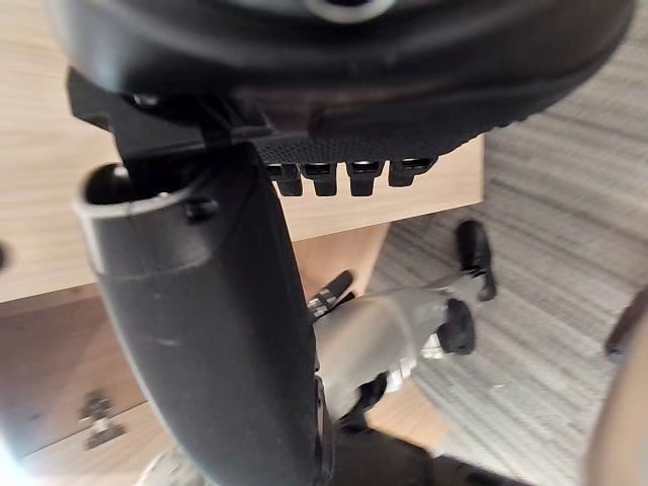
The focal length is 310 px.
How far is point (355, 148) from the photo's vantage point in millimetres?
71

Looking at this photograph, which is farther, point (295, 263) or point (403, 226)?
point (403, 226)

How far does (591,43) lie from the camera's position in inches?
1.88

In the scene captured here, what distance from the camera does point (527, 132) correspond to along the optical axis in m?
0.611

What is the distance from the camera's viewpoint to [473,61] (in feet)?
0.146

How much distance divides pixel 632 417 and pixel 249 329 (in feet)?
0.862

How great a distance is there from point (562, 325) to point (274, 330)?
0.762 m

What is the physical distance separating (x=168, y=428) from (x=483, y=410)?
35.57 inches

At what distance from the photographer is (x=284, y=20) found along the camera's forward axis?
0.039 m

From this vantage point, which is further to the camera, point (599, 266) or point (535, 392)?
point (535, 392)

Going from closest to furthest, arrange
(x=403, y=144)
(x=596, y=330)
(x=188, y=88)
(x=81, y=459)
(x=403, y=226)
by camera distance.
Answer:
(x=188, y=88)
(x=403, y=144)
(x=81, y=459)
(x=596, y=330)
(x=403, y=226)

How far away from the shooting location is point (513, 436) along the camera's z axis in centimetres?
73.1

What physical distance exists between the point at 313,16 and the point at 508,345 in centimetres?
82.5

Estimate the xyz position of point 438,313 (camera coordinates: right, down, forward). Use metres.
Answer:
(0.157, 0.094, 0.438)

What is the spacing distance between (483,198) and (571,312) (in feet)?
0.942

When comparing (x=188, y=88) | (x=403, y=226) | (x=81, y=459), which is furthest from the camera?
(x=403, y=226)

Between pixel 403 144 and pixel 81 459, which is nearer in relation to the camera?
pixel 403 144

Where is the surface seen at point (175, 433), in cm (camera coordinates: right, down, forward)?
(-3.2, 3.9, 6.4)

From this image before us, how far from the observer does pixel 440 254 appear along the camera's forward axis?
77.5 cm

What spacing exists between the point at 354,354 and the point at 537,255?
0.535 meters

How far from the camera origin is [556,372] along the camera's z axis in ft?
2.131

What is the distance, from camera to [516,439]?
0.726 meters

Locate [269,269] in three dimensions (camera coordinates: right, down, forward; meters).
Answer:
(-0.012, 0.004, 0.060)
